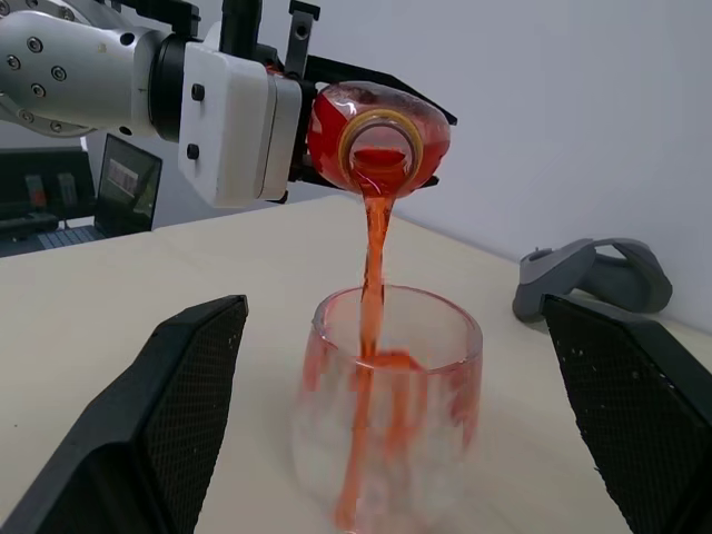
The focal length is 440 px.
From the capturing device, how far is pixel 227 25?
176 millimetres

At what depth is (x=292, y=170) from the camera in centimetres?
18.1

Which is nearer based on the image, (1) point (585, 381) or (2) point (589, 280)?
(1) point (585, 381)

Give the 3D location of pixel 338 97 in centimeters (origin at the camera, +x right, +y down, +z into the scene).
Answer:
(-0.5, -6.1, 15.8)

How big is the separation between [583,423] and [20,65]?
240 millimetres

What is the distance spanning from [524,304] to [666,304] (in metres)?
0.190

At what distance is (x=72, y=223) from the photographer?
963 millimetres

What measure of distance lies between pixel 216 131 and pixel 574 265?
18.01 inches

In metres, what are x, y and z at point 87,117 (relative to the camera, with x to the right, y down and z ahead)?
(-0.121, -0.068, 0.198)

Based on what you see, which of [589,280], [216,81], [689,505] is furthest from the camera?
[589,280]

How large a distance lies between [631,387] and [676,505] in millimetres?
17

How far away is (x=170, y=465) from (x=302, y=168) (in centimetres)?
13.7

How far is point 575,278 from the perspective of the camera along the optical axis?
50.5 centimetres

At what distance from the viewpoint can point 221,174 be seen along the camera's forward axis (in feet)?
0.551

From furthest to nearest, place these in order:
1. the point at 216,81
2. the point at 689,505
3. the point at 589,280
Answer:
the point at 589,280
the point at 216,81
the point at 689,505

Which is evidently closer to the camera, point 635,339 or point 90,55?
point 635,339

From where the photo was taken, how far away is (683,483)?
0.061 m

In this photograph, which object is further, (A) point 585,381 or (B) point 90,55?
(B) point 90,55

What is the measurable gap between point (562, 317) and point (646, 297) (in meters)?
0.555

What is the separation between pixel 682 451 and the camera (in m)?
0.061

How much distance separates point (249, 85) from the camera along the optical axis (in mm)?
153

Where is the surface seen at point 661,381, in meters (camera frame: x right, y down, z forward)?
(0.045, 0.017, 0.064)

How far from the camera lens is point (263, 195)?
0.580ft
